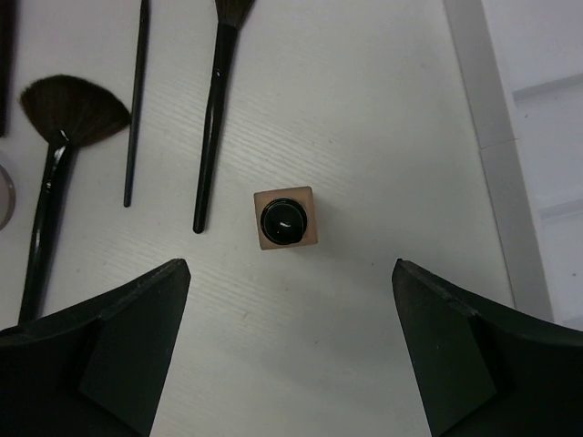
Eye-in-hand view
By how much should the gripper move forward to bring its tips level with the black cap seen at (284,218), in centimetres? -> 2.1
